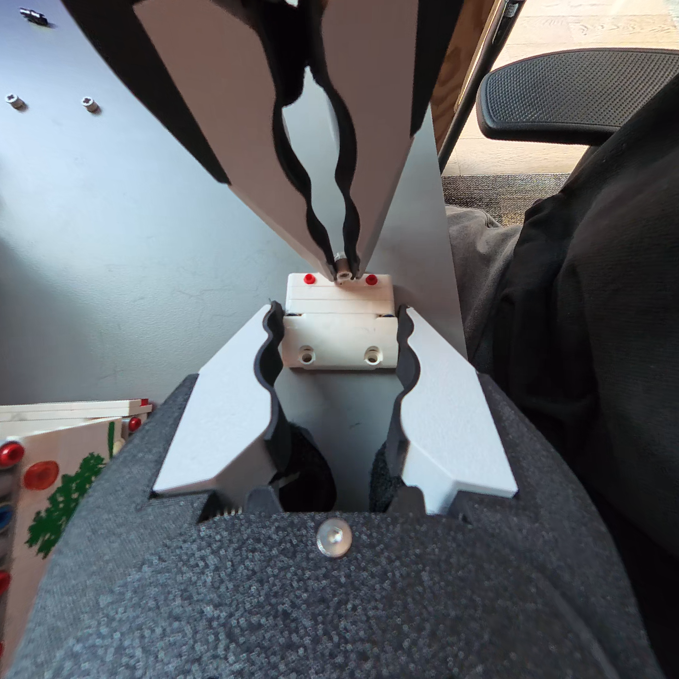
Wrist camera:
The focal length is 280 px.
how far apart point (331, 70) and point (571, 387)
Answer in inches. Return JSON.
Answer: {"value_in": 9.6}
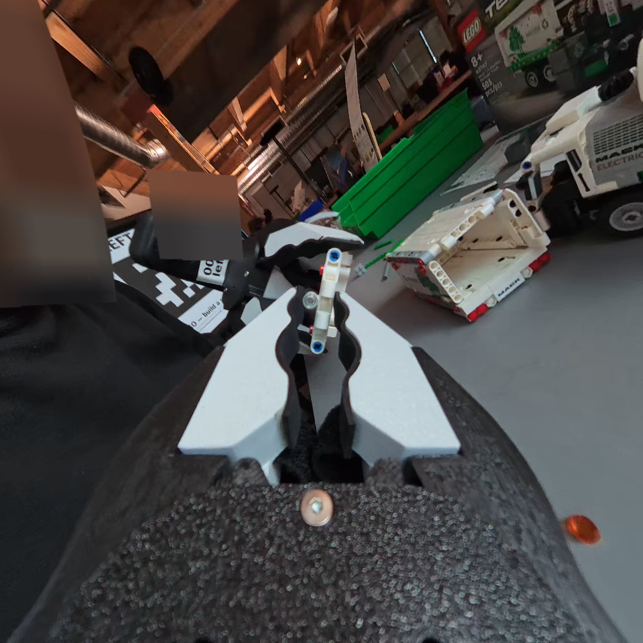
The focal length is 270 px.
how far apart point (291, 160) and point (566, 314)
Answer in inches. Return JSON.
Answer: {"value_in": 187.6}
